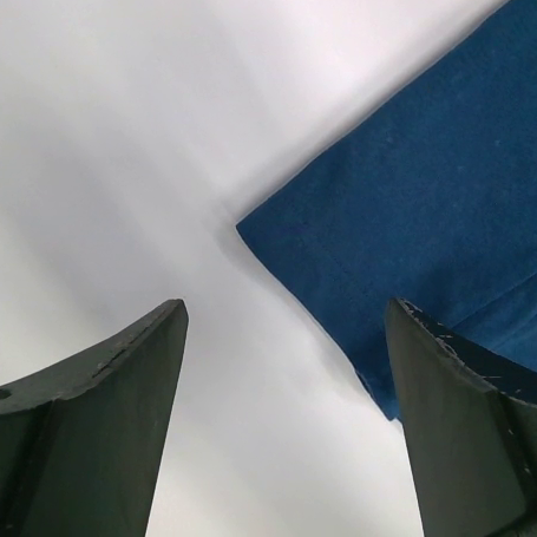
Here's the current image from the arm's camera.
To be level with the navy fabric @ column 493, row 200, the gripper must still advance 5.5 cm.
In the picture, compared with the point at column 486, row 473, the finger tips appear higher.
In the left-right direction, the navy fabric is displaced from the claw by 8.5 cm to the right.
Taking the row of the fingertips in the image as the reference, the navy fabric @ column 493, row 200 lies above it.
